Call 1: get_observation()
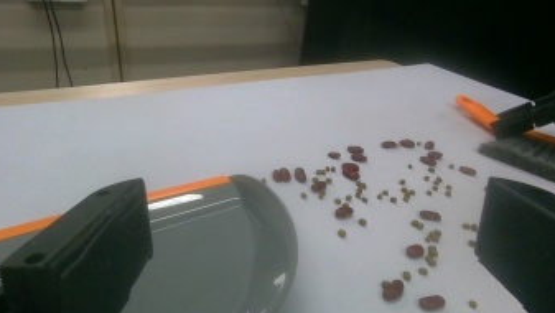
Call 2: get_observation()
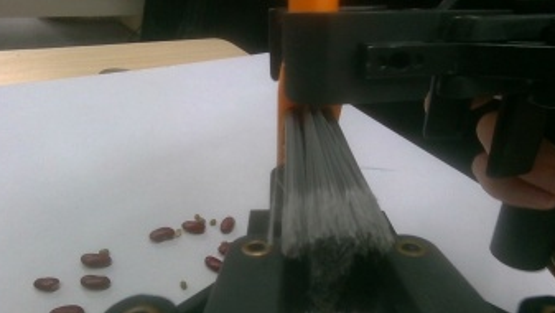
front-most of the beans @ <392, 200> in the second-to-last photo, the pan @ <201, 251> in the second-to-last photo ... the pan
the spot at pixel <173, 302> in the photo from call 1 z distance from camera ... 18.2 centimetres
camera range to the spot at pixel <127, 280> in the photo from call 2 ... 20.8 centimetres
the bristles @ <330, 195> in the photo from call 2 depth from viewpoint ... 7.6 centimetres
